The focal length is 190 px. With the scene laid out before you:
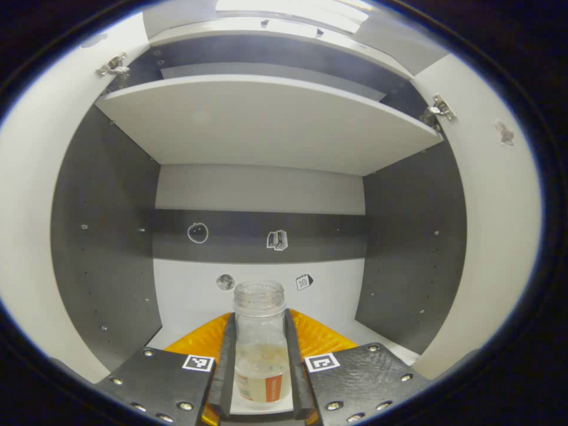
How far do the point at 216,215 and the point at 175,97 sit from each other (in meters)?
0.27

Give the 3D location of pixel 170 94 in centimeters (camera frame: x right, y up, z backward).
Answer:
(-12.3, 15.7, -14.7)

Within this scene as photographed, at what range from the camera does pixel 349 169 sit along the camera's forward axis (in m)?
0.43

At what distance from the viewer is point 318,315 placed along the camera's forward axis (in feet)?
1.32

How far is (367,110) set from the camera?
0.20 m

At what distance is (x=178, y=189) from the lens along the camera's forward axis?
357 mm

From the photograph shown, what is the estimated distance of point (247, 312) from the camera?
4.59 inches

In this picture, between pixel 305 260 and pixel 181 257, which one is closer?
pixel 181 257

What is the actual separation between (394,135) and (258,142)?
23.1cm

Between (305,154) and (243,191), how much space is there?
0.16m

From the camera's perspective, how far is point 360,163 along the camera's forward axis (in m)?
0.38

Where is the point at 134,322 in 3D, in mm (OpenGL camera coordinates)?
(-252, -220, -198)

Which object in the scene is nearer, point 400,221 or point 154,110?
point 154,110

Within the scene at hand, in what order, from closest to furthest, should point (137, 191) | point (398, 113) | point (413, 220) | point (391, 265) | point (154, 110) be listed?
point (154, 110)
point (398, 113)
point (137, 191)
point (413, 220)
point (391, 265)

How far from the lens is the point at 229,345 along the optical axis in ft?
0.27

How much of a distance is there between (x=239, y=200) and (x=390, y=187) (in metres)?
0.34

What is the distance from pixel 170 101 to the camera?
158 mm
